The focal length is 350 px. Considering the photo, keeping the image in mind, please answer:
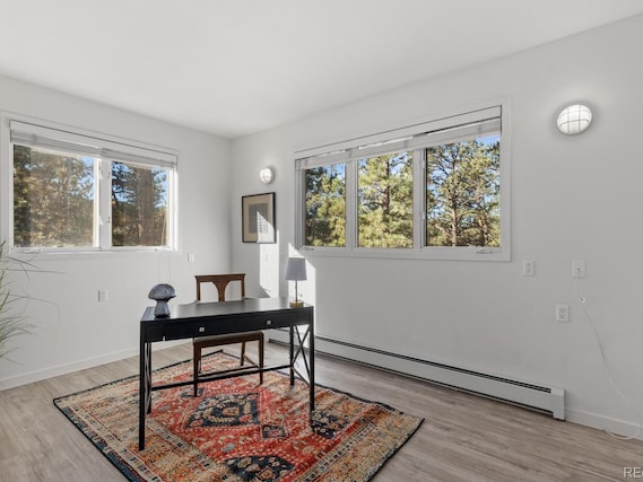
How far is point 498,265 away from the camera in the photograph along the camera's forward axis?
2.69 meters

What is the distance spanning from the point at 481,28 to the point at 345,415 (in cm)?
279

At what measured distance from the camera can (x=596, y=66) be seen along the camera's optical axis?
229cm

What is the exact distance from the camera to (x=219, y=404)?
105 inches

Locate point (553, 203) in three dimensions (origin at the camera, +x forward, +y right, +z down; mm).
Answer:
(2454, 1654, -267)

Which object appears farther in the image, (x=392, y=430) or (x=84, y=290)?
(x=84, y=290)

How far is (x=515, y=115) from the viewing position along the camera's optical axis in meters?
2.61

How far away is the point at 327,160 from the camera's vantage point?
3.83 metres

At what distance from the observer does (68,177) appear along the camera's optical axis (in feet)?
11.5

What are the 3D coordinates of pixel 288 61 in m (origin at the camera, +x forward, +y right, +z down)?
(2.78, -0.25, -1.41)

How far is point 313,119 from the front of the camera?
12.9ft

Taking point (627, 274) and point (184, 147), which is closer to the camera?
point (627, 274)

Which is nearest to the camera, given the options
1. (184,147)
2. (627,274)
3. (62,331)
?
(627,274)

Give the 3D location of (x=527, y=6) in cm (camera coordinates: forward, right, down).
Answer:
(208, 124, -142)

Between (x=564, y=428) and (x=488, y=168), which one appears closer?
(x=564, y=428)

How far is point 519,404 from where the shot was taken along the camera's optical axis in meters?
2.53

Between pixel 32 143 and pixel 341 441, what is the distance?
3574 millimetres

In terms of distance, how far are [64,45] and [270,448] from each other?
121 inches

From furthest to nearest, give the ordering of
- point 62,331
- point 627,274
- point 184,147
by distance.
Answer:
point 184,147, point 62,331, point 627,274

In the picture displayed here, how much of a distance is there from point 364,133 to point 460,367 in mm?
2309

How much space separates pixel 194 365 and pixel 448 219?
238 cm

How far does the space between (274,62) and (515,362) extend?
2980 mm

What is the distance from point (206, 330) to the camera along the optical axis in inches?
91.2
